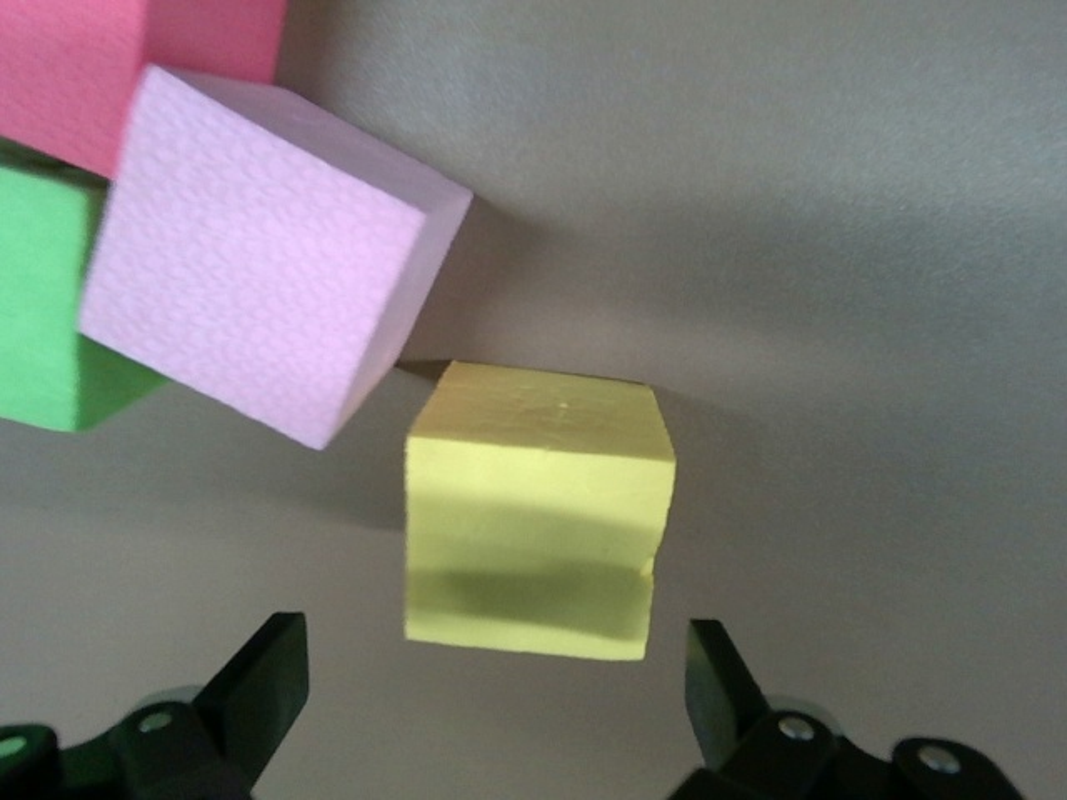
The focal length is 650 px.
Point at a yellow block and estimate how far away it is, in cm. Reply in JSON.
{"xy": [542, 470], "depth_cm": 14.9}
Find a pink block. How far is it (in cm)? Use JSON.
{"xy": [272, 245], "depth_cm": 13.2}
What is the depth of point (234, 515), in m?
0.230
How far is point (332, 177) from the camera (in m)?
0.127
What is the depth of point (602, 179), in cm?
18.2
